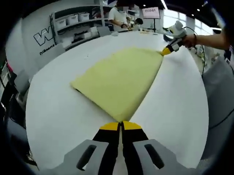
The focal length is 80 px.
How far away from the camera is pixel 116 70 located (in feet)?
0.80

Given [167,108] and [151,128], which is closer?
[151,128]

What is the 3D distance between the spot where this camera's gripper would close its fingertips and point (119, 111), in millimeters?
22

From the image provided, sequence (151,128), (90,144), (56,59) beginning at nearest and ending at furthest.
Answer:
(90,144)
(151,128)
(56,59)

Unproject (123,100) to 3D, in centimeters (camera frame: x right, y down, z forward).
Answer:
(1.0, 2.8, 16.2)

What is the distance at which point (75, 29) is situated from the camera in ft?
5.75

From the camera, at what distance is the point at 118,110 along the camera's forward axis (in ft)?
0.48

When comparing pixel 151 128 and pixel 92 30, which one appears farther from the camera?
pixel 92 30

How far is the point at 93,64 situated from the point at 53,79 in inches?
8.73

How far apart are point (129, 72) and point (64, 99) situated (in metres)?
0.21

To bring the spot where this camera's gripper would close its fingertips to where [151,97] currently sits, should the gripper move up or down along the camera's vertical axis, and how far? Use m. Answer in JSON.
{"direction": "up", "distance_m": 0.027}

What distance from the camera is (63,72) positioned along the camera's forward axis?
0.31 m

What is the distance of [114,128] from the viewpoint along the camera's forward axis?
0.09m

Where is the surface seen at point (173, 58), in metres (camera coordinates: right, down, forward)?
(0.285, -0.152, 0.313)

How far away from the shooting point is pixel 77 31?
6.084ft

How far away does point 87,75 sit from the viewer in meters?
0.25

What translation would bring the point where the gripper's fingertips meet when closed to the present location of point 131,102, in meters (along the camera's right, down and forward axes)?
(0.029, -0.019, 0.035)

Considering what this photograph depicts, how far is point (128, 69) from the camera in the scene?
0.24 m

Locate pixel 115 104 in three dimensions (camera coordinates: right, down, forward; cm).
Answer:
(-0.6, 3.4, 15.7)

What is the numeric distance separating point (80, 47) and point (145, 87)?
2.652ft

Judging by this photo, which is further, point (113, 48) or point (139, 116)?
point (113, 48)

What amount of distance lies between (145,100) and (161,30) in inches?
155.22

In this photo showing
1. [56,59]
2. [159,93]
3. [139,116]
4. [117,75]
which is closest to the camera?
[139,116]

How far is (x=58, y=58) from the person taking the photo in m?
0.57

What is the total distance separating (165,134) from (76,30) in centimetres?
305.6

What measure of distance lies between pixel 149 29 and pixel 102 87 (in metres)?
2.23

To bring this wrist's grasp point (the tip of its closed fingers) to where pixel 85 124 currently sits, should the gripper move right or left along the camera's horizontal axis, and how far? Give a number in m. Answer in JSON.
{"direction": "left", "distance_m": 0.067}
